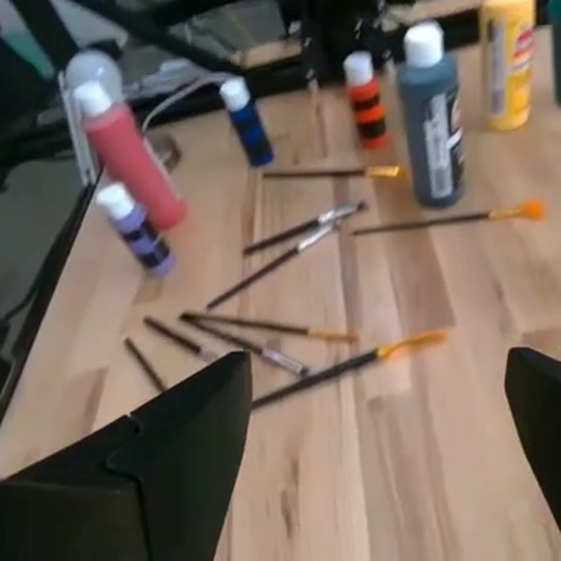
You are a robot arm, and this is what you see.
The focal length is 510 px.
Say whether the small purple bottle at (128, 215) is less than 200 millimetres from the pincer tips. no
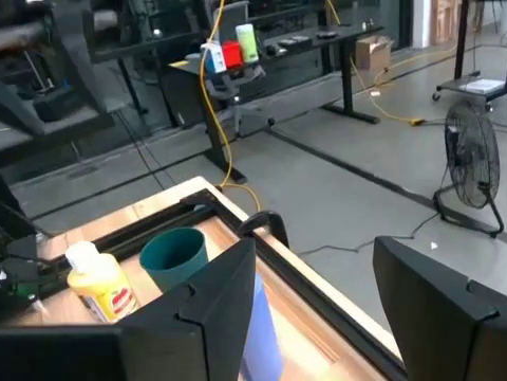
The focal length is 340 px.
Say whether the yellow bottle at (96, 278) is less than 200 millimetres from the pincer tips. no
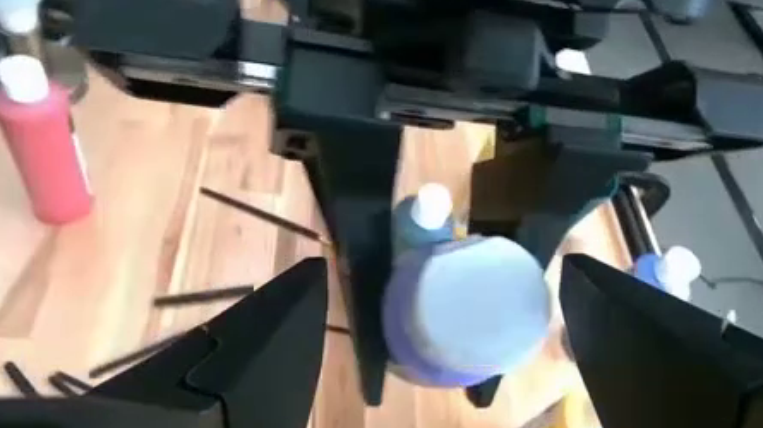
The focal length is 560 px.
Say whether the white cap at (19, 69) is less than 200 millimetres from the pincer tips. no
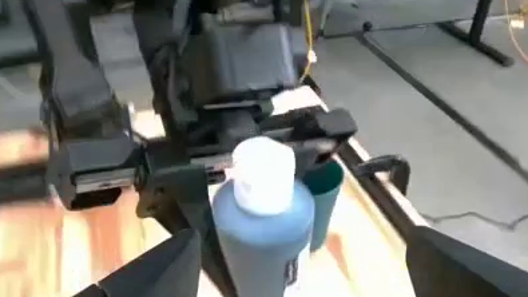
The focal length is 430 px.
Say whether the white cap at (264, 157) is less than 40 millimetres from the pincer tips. no
